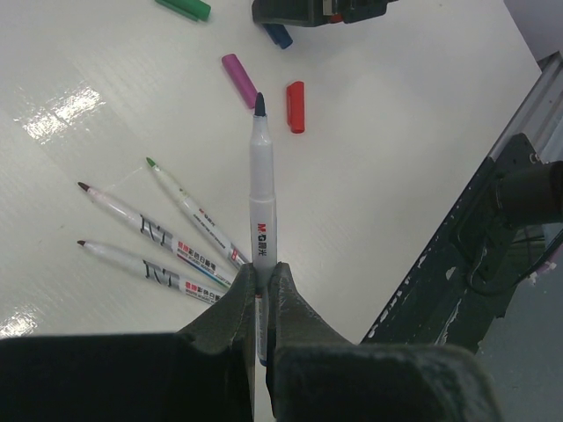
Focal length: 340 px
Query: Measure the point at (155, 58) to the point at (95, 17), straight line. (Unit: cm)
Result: About 4.2 centimetres
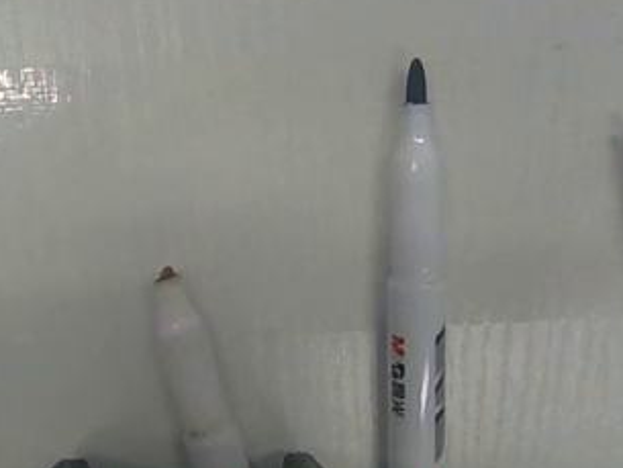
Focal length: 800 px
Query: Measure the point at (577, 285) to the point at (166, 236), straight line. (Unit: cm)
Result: About 7.3 centimetres
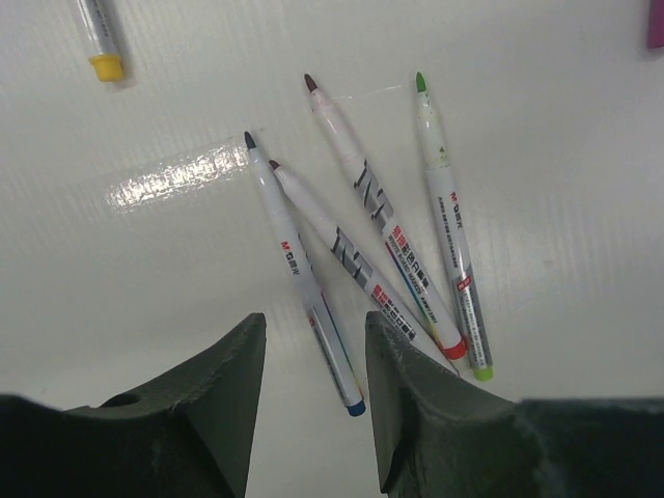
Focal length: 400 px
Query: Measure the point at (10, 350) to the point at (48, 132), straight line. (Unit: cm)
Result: About 10.4 centimetres
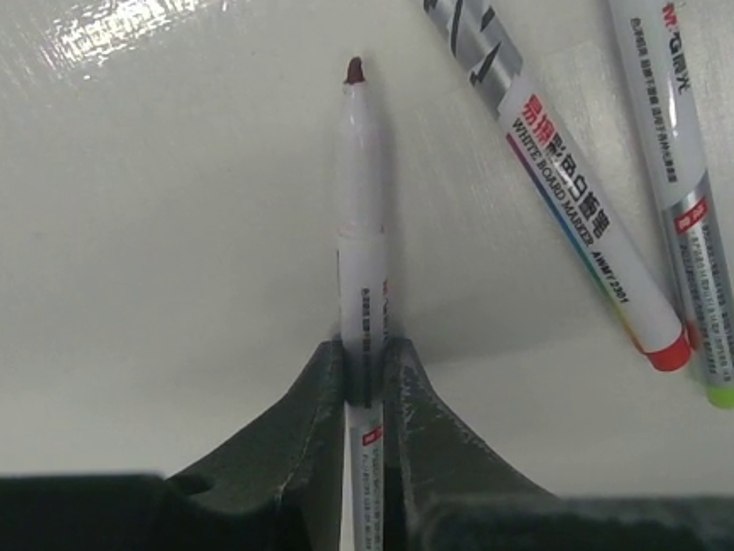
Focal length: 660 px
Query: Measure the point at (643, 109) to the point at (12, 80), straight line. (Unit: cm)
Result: About 10.8 centimetres
